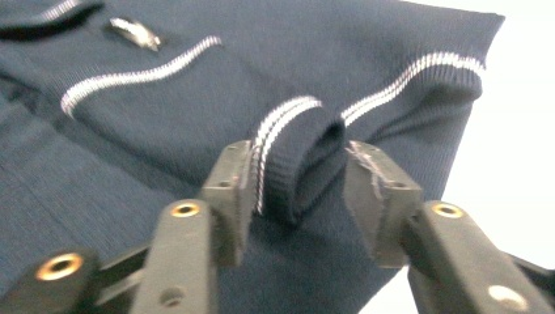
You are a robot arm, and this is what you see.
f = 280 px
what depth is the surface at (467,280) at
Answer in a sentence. The estimated depth of the surface at (467,280) from the camera is 2.0 inches.
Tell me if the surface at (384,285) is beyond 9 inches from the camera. no
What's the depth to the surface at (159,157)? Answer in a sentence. The photo places the surface at (159,157) at a depth of 5.8 inches.
